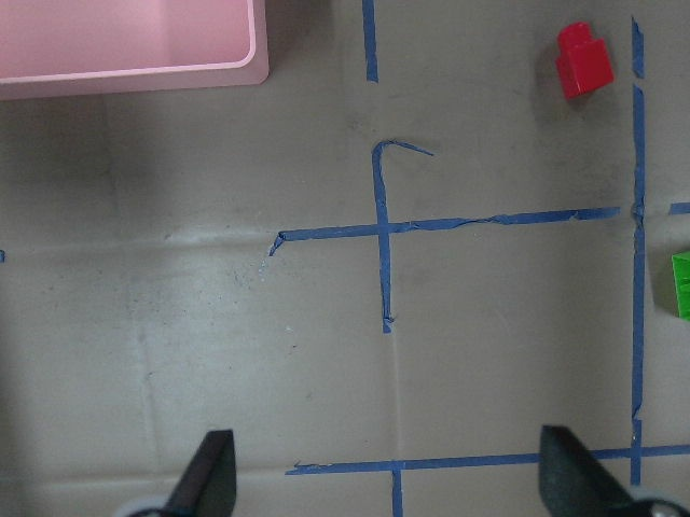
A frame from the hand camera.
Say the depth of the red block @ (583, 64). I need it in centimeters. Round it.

42

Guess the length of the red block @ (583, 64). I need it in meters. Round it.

0.06

